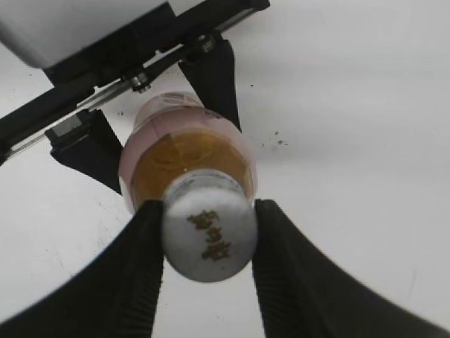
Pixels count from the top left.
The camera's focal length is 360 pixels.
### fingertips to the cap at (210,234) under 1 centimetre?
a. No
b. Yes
a

